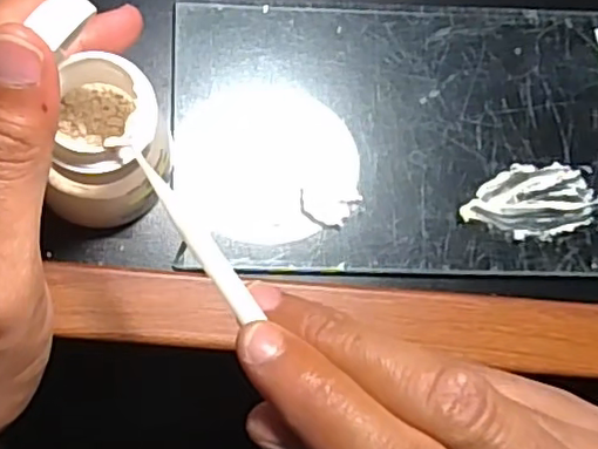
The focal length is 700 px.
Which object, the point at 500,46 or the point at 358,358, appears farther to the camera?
the point at 500,46

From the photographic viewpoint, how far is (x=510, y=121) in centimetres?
27.6

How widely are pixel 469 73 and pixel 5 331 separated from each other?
0.195m

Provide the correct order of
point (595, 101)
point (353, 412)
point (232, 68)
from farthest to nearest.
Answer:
point (595, 101) → point (232, 68) → point (353, 412)

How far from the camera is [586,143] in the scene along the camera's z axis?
280 millimetres

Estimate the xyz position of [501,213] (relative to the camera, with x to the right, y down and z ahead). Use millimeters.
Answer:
(69, -5, 267)

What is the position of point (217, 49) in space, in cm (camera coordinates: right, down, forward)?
(-3.0, -6.6, 25.7)

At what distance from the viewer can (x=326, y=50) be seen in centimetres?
26.7

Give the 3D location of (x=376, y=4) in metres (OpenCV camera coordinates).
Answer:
(0.030, -0.086, 0.275)

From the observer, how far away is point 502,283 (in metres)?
0.265

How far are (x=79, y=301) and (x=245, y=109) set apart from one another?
90mm

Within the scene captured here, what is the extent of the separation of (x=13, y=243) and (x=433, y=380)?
0.098 meters

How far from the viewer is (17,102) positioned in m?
0.150

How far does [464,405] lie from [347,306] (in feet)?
0.294

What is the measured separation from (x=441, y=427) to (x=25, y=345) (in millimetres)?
94

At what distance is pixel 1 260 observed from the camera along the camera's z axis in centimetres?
15.2

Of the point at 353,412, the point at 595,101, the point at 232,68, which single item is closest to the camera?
the point at 353,412

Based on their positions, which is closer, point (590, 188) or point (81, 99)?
point (81, 99)

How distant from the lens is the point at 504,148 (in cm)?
27.4

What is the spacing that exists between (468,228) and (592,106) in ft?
0.231

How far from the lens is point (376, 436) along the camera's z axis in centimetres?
15.6

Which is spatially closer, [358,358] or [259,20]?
[358,358]

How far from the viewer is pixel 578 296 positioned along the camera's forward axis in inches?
10.68
